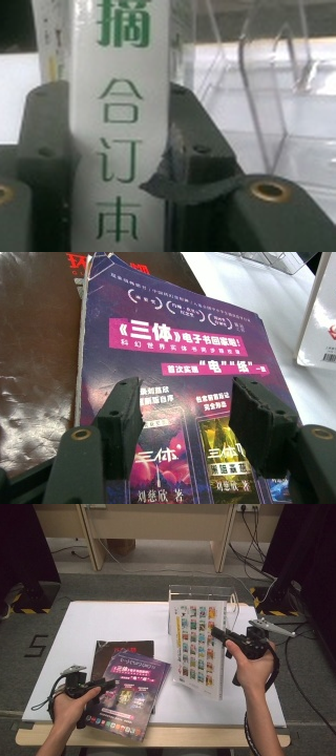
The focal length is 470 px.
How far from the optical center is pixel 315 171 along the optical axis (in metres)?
0.370

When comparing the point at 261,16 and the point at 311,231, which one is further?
the point at 261,16

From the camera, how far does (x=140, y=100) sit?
0.286 feet

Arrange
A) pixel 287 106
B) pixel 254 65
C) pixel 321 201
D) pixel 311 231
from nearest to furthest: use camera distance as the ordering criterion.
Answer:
pixel 311 231, pixel 254 65, pixel 321 201, pixel 287 106

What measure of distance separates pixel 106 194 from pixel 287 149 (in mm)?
320

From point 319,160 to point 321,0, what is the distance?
13.4 cm

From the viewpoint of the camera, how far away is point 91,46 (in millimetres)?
85

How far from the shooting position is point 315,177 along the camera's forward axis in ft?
1.197

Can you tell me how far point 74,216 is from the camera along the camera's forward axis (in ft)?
0.279

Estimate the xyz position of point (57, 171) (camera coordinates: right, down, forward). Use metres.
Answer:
(-0.018, 0.007, 0.076)

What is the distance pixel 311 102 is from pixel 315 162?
0.068 m

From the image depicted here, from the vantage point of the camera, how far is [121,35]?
8.6 cm

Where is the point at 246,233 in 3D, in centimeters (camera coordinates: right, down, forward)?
(1.0, 1.5, 7.0)

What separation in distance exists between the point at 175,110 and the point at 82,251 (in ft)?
0.104

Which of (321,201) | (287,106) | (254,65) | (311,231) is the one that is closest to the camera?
(311,231)

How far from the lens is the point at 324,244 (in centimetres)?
6.7

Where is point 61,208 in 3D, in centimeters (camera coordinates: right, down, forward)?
(-1.8, 1.4, 7.8)

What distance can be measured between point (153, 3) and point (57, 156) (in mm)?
34

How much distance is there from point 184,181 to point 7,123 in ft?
1.596

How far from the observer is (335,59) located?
0.454 m

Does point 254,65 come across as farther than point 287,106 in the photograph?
No

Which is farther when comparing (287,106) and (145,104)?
(287,106)

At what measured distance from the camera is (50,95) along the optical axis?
9.9 cm
